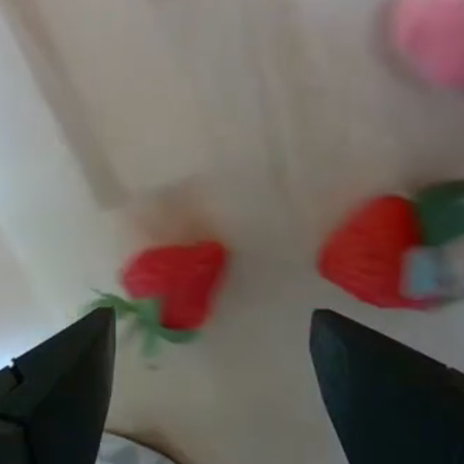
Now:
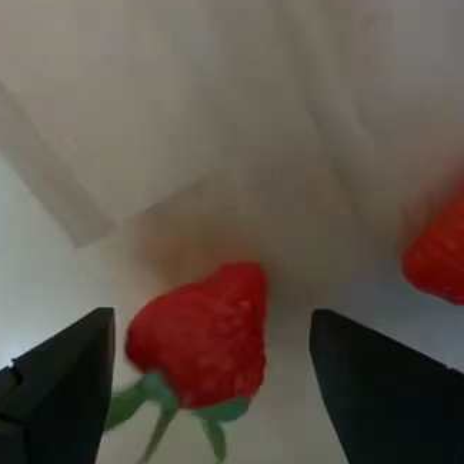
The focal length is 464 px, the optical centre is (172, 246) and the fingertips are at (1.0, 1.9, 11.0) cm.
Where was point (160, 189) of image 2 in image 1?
[164, 177]
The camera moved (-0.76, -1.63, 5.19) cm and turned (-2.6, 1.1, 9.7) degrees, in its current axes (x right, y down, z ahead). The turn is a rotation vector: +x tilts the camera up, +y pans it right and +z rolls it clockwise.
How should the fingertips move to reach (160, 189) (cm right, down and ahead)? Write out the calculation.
In image 1: (164, 177)
Lens distortion: small
With the camera's turn undone = (164, 177) rotated by (2.6, -1.1, -9.7) degrees = (142, 158)
Disparity in y = 158 - 189 = -31 px
Pixels from centre = 158 - 246 = -88 px
Depth = (focal length * move down - pixels from centre * move ahead) / disparity = (464 * (-1.63) - (-88) * 5.19) / (-31) = (-756.32 - (-456.72)) / (-31) = -299.6 / (-31) = 9.7 cm
Right of the camera = (x - centre x) * depth / focal length = (160 - 172) * 9.7 / 464 = -0.3 cm
Down from the camera = (y - centre y) * depth / focal length = (189 - 246) * 9.7 / 464 = -1.2 cm
Offset = (right, down, depth) - fingertips = (-0.3, -1.2, 9.7) - (1.0, 1.9, 11.0) = (-1.3, -3.1, -1.3) cm
Between the fingers? no
